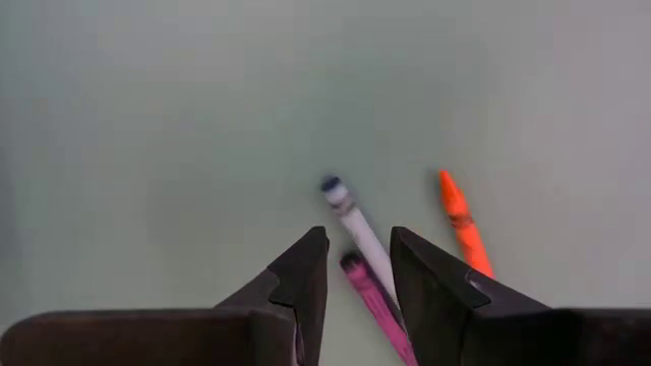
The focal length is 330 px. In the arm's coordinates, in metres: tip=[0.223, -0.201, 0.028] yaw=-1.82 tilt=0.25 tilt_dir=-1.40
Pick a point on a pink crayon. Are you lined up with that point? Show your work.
Pink crayon: at (376, 305)
Spot straight below the gripper: (357, 241)
Error right in the picture ≈ 0.009 m
Error up in the picture ≈ -0.027 m
Picture right, in the arm's axes = (cos(yaw), sin(yaw)) = (cos(-1.82), sin(-1.82)) = (-0.247, -0.969)
Picture up, in the arm's axes = (-sin(yaw), cos(yaw)) = (0.969, -0.247)
Move = error right * picture right + error up * picture up = 0.009 * (-0.247, -0.969) + (-0.027) * (0.969, -0.247) = (-0.028, -0.002) m
Goal = tip + move = (0.223, -0.201) + (-0.028, -0.002) = (0.195, -0.203) m
Length of the move = sqrt((-0.028)^2 + (-0.002)^2) = 0.028 m
Lined up (within 0.02 m)? 0.028 >= 0.02, so no
